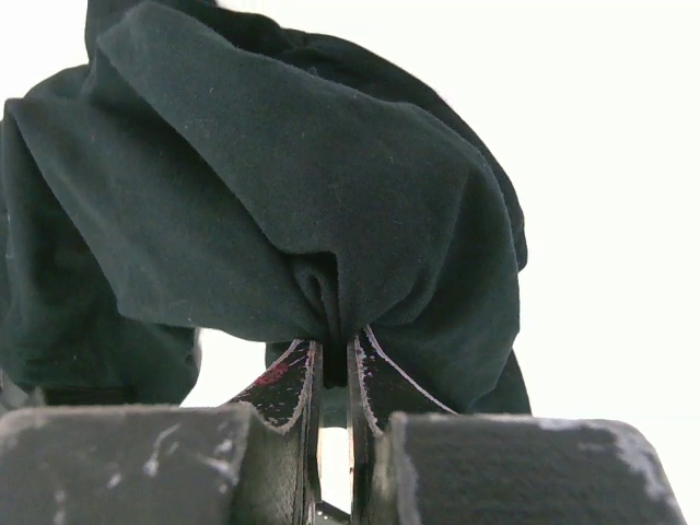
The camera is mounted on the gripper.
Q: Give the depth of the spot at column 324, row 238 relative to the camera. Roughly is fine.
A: 12 centimeters
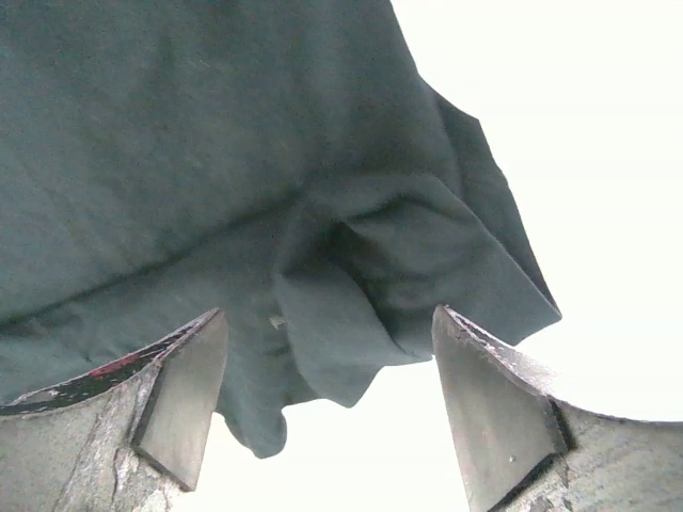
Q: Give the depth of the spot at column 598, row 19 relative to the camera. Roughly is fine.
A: 17 centimeters
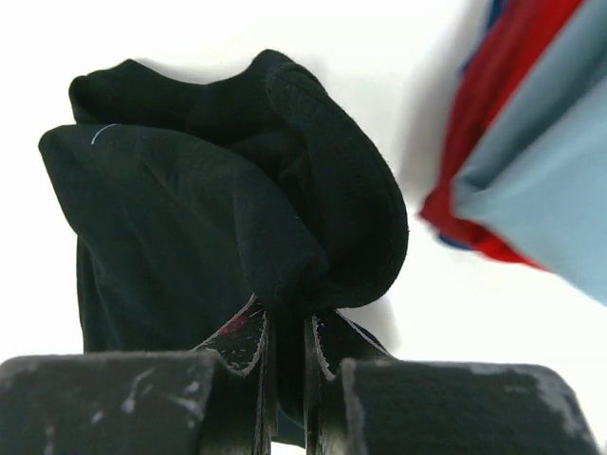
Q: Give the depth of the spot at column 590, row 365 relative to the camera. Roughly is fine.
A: 29 centimeters
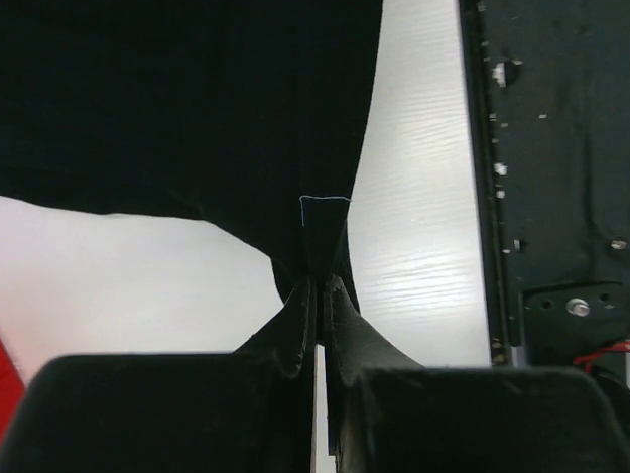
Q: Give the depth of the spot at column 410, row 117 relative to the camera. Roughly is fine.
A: 28 centimeters
